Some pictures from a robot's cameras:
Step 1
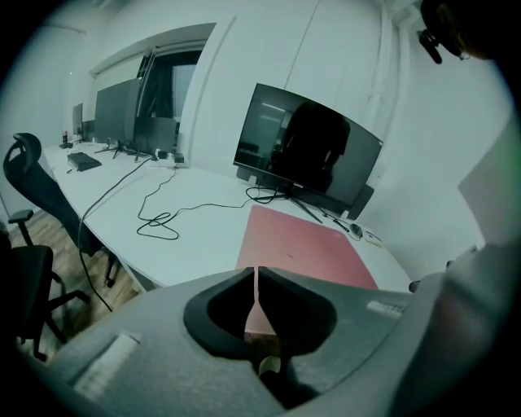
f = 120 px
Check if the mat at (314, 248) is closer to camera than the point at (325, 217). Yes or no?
yes

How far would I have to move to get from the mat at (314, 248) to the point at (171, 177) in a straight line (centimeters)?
62.7

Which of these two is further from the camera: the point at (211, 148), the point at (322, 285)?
point at (211, 148)

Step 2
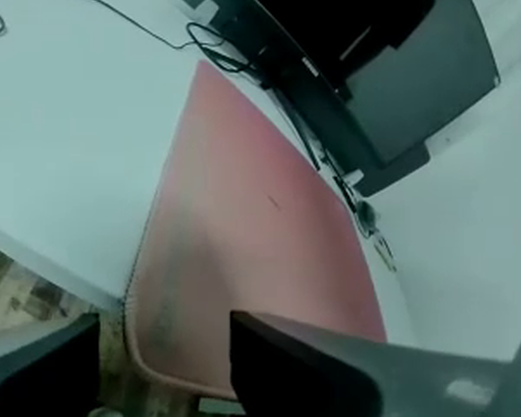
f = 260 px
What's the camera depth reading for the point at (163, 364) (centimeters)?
9.9

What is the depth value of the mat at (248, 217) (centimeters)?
21.9

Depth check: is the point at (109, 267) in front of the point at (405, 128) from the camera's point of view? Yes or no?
yes

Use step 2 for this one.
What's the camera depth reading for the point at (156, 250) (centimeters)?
12.5

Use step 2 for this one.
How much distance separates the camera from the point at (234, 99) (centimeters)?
35.9

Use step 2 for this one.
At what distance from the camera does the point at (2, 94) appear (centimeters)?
8.1

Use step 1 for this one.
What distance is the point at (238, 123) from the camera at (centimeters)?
62.6

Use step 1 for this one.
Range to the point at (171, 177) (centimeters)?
47.2

